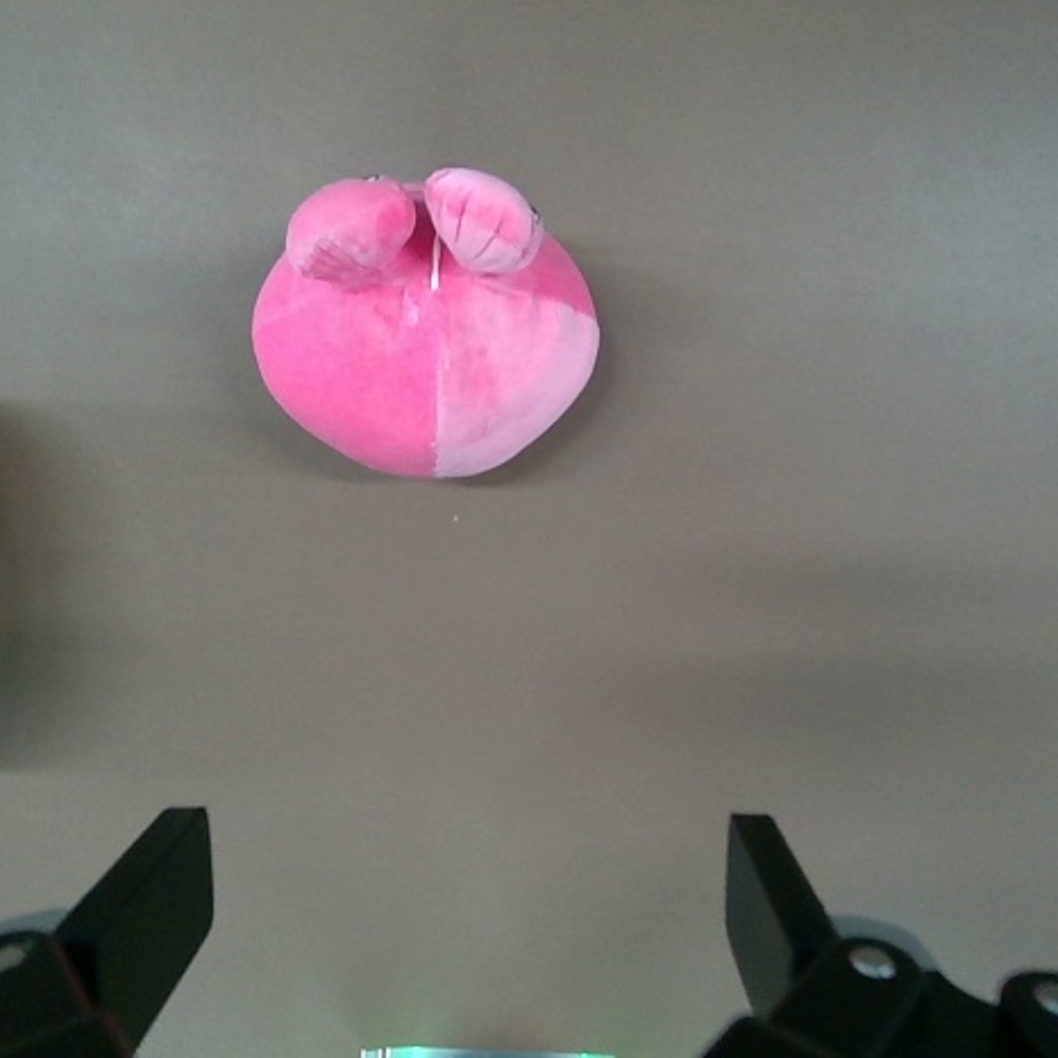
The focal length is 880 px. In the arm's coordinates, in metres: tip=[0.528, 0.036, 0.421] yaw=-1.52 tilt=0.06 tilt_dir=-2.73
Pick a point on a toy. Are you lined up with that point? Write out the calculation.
Toy: pixel (430, 334)
Where the gripper would land: (499, 496)
Gap right in the picture ≈ -0.030 m
Gap up in the picture ≈ 0.101 m
Picture right, in the arm's axes = (cos(yaw), sin(yaw)) = (cos(-1.52), sin(-1.52)) = (0.051, -0.999)
Picture up, in the arm's axes = (-sin(yaw), cos(yaw)) = (0.999, 0.051)
Move = gap right * picture right + gap up * picture up = -0.030 * (0.051, -0.999) + 0.101 * (0.999, 0.051) = (0.099, 0.035) m
New position = tip + move = (0.528, 0.036) + (0.099, 0.035) = (0.627, 0.071) m
Distance to move = sqrt(0.099^2 + 0.035^2) = 0.105 m
Lined up (within 0.02 m)? 0.105 >= 0.02, so no
